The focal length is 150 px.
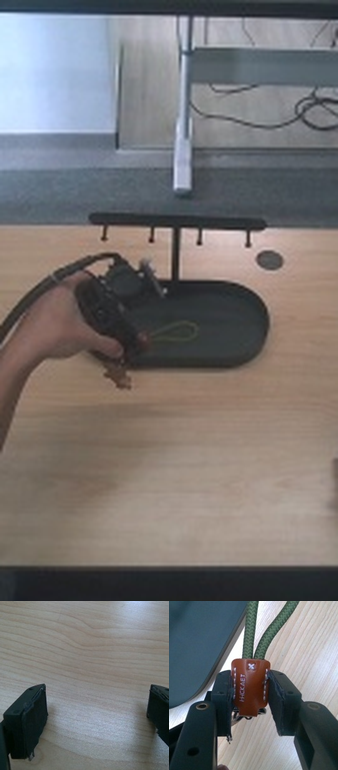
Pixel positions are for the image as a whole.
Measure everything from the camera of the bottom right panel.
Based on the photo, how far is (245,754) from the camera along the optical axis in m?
0.235

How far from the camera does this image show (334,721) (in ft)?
0.228

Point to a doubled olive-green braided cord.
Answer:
(269, 636)

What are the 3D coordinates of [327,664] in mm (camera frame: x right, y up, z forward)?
(112, 33, 242)

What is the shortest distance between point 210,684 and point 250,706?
0.142m

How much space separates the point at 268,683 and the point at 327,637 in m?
0.183

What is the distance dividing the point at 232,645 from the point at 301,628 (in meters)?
0.107

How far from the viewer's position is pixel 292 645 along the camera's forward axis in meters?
0.236

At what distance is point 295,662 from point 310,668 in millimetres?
25

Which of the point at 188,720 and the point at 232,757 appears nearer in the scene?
the point at 188,720

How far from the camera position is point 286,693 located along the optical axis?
0.080m

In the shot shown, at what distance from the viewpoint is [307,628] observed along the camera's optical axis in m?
0.237

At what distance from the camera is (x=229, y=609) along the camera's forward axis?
0.747ft

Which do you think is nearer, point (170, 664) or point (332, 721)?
point (332, 721)

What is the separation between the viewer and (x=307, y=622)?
0.237 metres

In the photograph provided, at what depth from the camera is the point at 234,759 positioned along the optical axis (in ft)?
0.766

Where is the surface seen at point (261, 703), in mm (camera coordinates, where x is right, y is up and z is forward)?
(5, -12, 104)

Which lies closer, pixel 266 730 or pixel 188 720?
pixel 188 720
